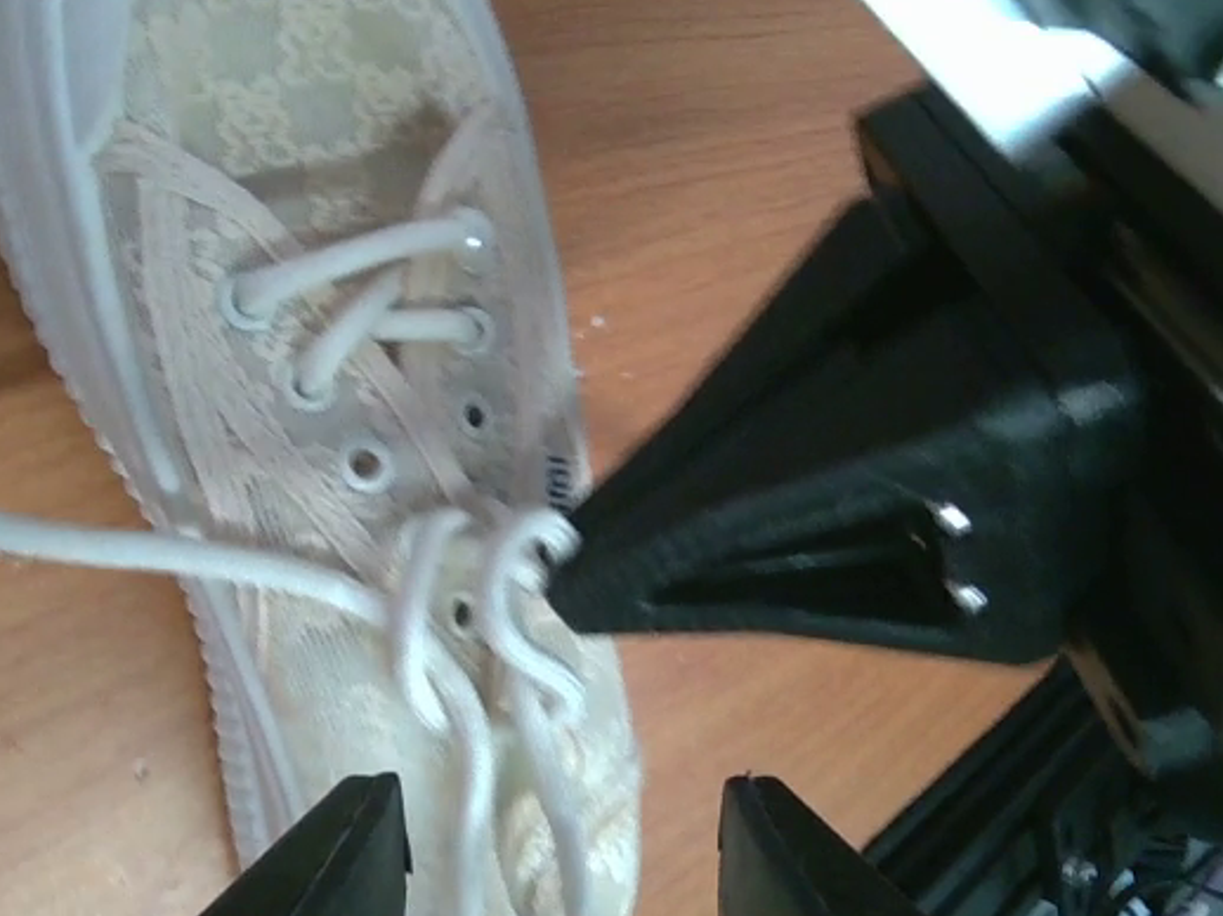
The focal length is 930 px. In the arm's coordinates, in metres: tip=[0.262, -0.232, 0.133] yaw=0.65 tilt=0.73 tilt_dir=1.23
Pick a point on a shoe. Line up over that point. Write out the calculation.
Shoe: pixel (253, 152)
Spot straight below the gripper: (325, 695)
Error right in the picture ≈ -0.002 m
Error up in the picture ≈ 0.090 m
Picture right, in the arm's axes = (cos(yaw), sin(yaw)) = (cos(0.65), sin(0.65)) = (0.796, 0.605)
Picture up, in the arm's axes = (-sin(yaw), cos(yaw)) = (-0.605, 0.796)
Move = error right * picture right + error up * picture up = -0.002 * (0.796, 0.605) + 0.090 * (-0.605, 0.796) = (-0.056, 0.070) m
Goal = tip + move = (0.262, -0.232) + (-0.056, 0.070) = (0.206, -0.162) m
Distance to move = sqrt((-0.056)^2 + 0.070^2) = 0.090 m
Lined up already (within 0.02 m)? 0.090 >= 0.02, so no
